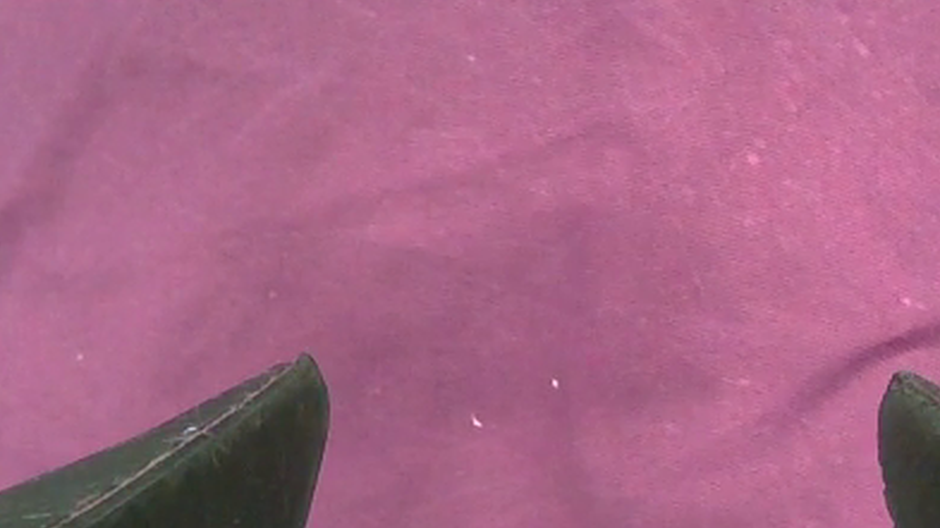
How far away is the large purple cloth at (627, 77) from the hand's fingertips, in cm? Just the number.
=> 11
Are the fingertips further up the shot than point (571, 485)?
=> yes
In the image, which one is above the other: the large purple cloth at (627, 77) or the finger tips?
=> the large purple cloth at (627, 77)
